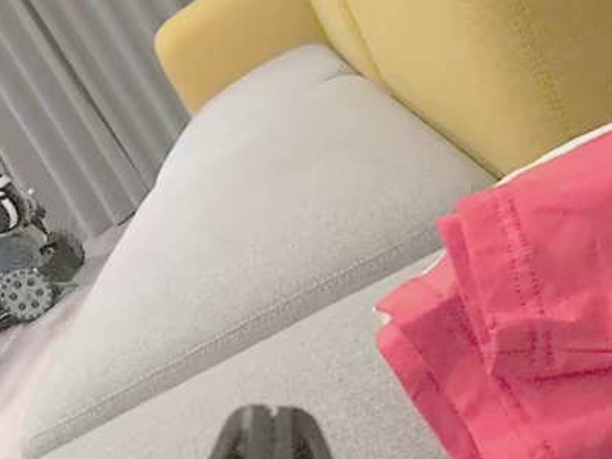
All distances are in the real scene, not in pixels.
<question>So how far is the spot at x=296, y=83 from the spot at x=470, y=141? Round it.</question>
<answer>Around 107 cm.</answer>
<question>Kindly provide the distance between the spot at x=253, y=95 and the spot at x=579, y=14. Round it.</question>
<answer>Around 165 cm.</answer>
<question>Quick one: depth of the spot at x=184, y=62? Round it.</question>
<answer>Around 294 cm.</answer>
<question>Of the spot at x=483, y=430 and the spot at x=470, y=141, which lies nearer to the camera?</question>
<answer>The spot at x=483, y=430.</answer>
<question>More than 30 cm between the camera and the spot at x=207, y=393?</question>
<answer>Yes.</answer>
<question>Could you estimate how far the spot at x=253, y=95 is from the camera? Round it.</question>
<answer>Around 219 cm.</answer>
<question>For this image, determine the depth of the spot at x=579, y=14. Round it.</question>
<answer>Around 59 cm.</answer>
